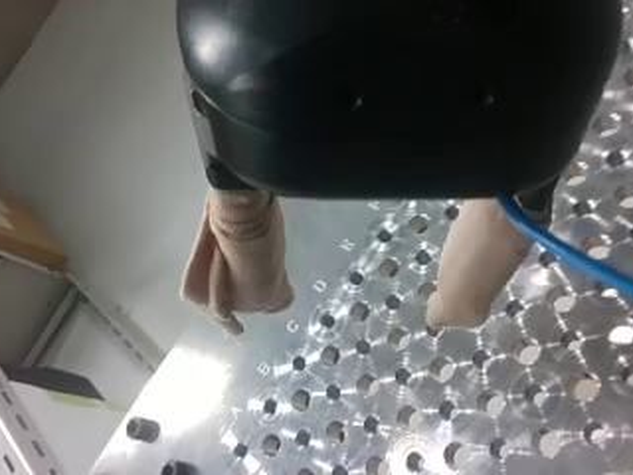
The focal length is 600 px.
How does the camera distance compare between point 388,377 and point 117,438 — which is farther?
point 117,438

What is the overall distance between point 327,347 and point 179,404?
0.07m

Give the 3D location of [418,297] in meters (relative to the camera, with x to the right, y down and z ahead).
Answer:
(0.037, 0.022, 0.219)

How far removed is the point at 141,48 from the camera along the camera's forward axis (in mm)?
1719

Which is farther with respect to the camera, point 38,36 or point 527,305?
point 38,36

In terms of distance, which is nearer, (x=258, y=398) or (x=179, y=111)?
(x=258, y=398)

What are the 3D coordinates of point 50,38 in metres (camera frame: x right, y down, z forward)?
(-0.884, -0.660, 2.052)

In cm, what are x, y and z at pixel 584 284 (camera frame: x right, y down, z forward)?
(8.6, 1.5, 19.0)

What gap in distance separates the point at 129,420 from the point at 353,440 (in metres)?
0.11

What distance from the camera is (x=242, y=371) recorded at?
0.813 ft

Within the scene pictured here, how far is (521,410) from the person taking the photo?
0.19m

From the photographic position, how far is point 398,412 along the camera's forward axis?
20.6 cm

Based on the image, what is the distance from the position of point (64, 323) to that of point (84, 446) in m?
0.75

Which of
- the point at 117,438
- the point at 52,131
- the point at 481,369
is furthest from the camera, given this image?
the point at 52,131

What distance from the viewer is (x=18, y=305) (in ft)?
4.53

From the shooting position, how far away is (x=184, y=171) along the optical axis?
4.654 feet

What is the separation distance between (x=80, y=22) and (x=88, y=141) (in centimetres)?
53.7

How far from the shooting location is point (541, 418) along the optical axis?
182 mm

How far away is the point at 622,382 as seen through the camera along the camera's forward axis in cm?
17.4

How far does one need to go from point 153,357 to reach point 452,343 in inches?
44.26

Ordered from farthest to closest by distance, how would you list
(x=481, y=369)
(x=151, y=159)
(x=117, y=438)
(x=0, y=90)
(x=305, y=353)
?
(x=0, y=90), (x=151, y=159), (x=117, y=438), (x=305, y=353), (x=481, y=369)

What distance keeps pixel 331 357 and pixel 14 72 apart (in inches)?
87.22

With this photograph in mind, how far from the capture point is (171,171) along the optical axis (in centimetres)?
144.4
